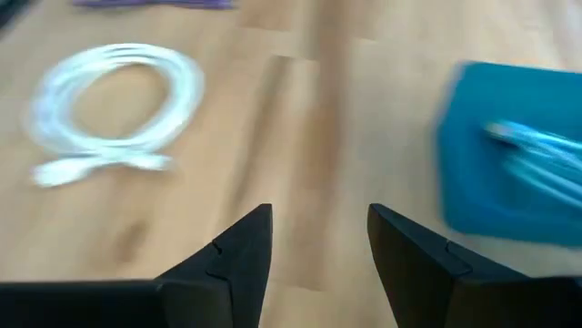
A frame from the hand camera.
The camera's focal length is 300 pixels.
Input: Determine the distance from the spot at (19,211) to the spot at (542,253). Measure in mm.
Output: 410 millimetres
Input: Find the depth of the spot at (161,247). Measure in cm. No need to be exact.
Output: 22 centimetres
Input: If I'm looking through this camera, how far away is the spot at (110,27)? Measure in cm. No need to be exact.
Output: 34 centimetres
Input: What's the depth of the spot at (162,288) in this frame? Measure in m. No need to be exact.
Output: 0.04 metres
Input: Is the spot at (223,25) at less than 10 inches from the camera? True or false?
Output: false
